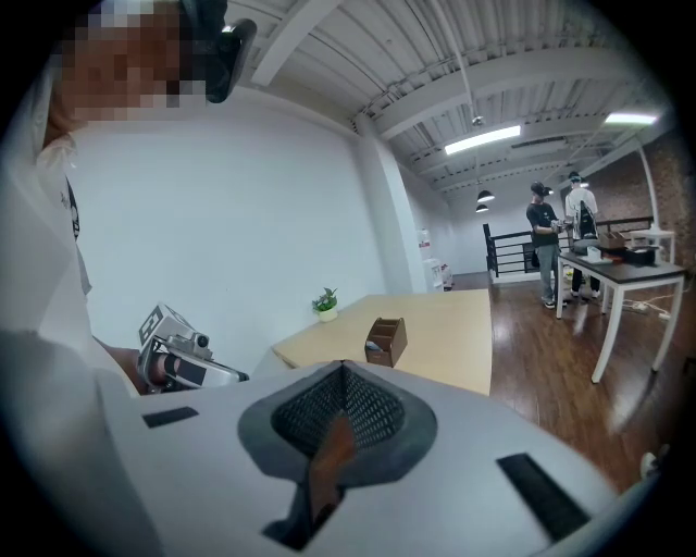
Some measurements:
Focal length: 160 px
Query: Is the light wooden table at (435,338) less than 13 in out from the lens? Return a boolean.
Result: False
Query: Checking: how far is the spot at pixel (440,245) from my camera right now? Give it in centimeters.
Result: 378.5
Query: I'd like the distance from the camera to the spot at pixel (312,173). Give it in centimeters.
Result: 119.7
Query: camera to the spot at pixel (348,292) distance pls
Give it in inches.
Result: 54.2
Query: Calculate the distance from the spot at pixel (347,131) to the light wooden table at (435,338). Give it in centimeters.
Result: 206.4
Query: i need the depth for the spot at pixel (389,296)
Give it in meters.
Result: 1.329
